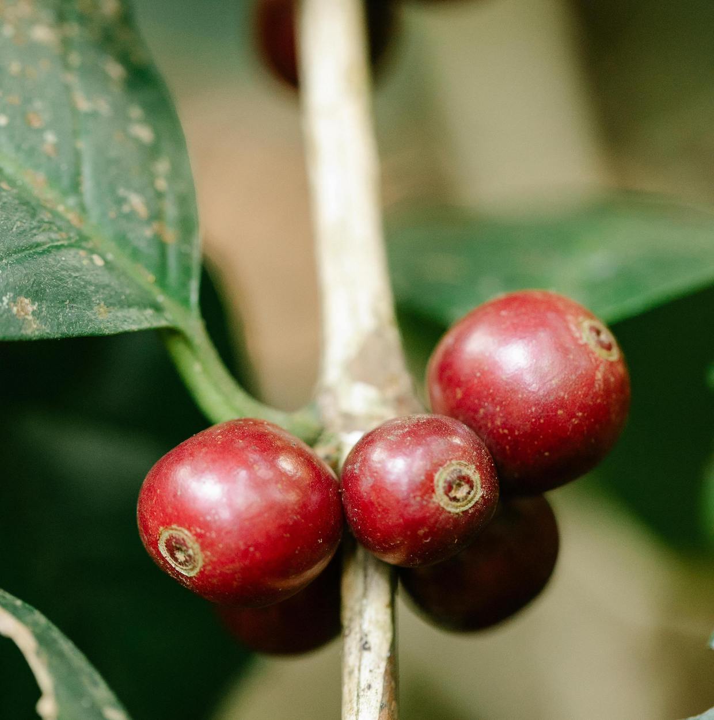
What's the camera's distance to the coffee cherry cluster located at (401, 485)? 7 centimeters
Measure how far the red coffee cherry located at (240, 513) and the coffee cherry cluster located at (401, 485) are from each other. 1 centimeter
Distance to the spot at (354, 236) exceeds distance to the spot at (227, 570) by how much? 3 centimeters
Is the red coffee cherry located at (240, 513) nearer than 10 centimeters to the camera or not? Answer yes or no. yes
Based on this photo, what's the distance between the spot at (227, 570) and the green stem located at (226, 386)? 2 centimeters
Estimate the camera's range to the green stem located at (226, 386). 9 centimeters
